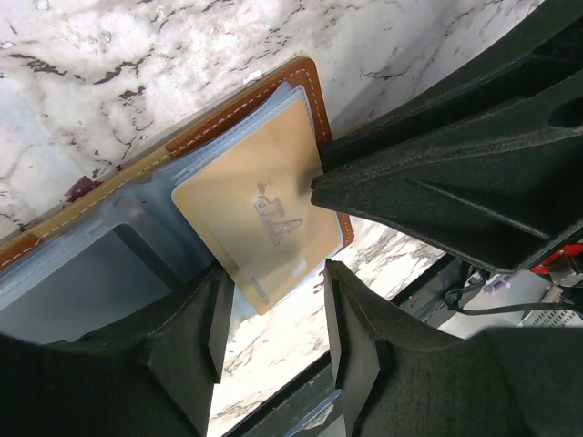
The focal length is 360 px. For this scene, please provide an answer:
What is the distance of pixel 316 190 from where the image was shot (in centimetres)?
13.1

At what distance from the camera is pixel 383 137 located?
130 millimetres

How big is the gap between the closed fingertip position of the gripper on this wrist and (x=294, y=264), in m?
0.014

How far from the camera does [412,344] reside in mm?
64

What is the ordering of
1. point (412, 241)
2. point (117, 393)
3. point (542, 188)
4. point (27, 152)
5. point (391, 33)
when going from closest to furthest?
point (117, 393) → point (27, 152) → point (542, 188) → point (391, 33) → point (412, 241)

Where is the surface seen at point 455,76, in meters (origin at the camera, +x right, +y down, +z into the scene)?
(0.054, -0.049, 0.118)

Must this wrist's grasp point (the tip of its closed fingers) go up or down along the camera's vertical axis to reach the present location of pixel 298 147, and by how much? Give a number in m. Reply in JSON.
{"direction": "up", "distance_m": 0.046}

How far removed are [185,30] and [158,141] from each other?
1.27 inches

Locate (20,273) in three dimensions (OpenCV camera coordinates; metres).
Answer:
(-0.076, 0.014, 0.098)

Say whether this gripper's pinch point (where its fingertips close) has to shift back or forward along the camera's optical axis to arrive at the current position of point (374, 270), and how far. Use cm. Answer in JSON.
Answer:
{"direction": "forward", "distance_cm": 9.5}

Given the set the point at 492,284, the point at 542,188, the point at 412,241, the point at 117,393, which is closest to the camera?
the point at 117,393

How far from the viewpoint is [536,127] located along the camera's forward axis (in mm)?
92

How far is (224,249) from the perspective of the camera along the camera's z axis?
128 mm

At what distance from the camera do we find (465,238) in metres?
0.134

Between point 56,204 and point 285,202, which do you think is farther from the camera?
point 285,202

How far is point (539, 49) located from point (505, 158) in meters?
0.032

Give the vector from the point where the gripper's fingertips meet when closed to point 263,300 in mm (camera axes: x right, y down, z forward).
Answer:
(-7, 15, 8)

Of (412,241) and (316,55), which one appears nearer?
(316,55)

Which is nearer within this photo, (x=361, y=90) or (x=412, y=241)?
(x=361, y=90)

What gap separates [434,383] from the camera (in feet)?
0.153

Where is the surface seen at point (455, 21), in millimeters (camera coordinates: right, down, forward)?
(71, -89, 156)

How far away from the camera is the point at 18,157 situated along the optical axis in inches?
3.52

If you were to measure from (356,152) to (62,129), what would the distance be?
95mm

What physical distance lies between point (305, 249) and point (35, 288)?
0.101 metres

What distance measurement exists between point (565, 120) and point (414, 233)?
0.191 feet

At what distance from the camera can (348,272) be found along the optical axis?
0.407 feet

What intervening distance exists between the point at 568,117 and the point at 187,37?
102 millimetres
